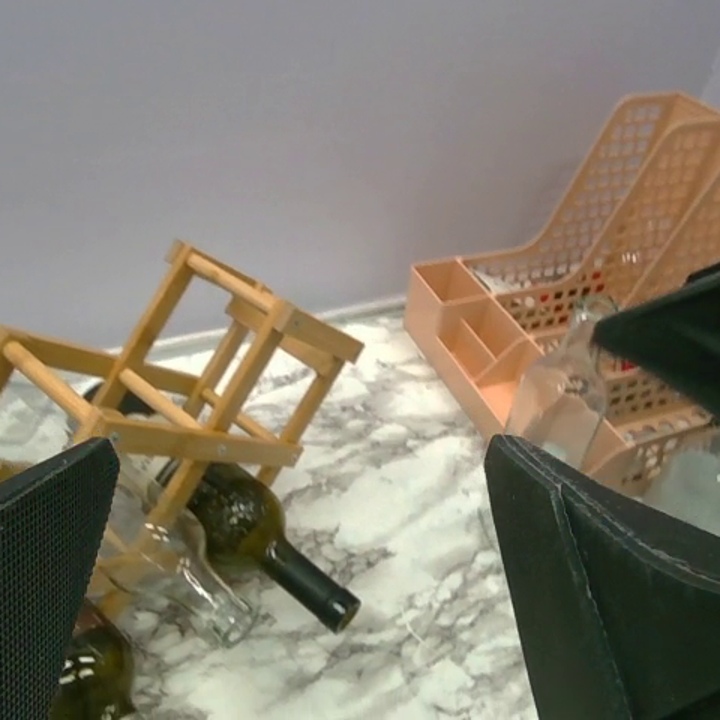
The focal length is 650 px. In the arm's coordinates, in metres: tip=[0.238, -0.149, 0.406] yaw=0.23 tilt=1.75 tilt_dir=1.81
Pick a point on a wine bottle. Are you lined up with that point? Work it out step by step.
Wine bottle: at (234, 506)
Going straight down, the gripper lands: below the image
Offset right in the image ~ -0.046 m
Offset up in the image ~ 0.205 m
Image right, in the arm's axes = (cos(yaw), sin(yaw)) = (cos(0.23), sin(0.23)) = (0.974, 0.228)
Image up, in the arm's axes = (-sin(yaw), cos(yaw)) = (-0.228, 0.974)
Move = offset right * image right + offset up * image up = -0.046 * (0.974, 0.228) + 0.205 * (-0.228, 0.974) = (-0.092, 0.189) m
Goal = tip + move = (0.238, -0.149) + (-0.092, 0.189) = (0.146, 0.040) m
Distance to move = sqrt((-0.092)**2 + 0.189**2) = 0.210 m
Lined up (within 0.02 m)? 0.210 >= 0.02, so no
